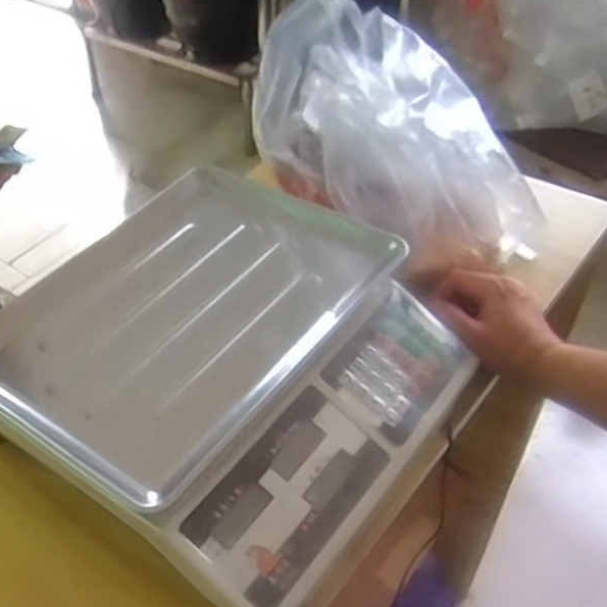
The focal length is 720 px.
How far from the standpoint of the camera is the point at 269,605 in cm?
47.4

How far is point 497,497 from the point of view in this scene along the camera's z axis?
1.29 m

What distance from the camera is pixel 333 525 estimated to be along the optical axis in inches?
20.68

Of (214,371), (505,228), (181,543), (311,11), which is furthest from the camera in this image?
(505,228)

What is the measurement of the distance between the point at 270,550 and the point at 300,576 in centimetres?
2.8

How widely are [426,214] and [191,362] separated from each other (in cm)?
27.5

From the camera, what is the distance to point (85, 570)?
1.733 feet

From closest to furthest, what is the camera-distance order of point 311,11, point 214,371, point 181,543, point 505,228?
point 181,543 → point 214,371 → point 311,11 → point 505,228

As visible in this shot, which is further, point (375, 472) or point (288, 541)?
point (375, 472)

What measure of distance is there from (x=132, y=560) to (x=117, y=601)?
0.03m

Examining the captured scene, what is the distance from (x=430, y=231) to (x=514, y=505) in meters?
1.29

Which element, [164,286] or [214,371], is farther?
[164,286]

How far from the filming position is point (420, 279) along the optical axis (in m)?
0.71

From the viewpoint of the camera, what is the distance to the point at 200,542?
0.47 m

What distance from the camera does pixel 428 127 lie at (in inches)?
26.80

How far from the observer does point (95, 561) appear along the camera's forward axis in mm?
534

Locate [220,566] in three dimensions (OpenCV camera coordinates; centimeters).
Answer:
(-5.6, 18.0, 47.3)

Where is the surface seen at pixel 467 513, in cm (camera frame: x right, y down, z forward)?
(29.2, 37.9, 130.0)

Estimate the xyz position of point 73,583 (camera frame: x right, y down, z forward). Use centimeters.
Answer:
(-17.6, 21.5, 52.0)

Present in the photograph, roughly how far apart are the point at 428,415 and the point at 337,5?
354 millimetres

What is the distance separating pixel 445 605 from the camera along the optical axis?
4.794ft

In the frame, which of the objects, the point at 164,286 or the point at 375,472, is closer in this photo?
the point at 375,472

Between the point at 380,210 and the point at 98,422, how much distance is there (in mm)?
319
